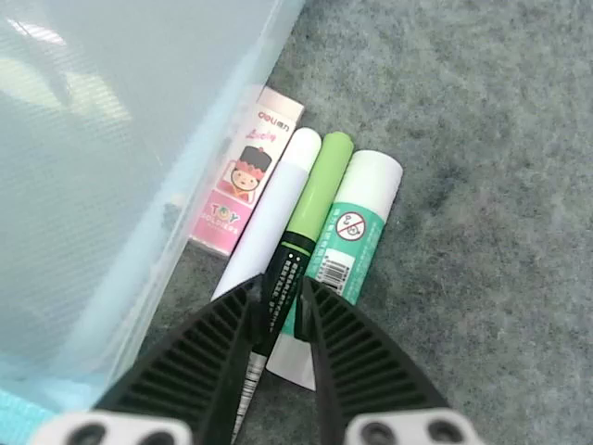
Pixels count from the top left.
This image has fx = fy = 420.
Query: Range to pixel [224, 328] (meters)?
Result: roughly 0.11 meters
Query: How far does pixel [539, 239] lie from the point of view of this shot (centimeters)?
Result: roughly 17 centimeters
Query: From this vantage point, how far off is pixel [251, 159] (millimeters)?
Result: roughly 143 millimeters
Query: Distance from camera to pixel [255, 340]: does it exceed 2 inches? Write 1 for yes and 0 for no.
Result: 1
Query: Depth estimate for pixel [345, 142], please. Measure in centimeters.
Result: roughly 15 centimeters
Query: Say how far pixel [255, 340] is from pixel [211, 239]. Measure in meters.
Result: roughly 0.04 meters
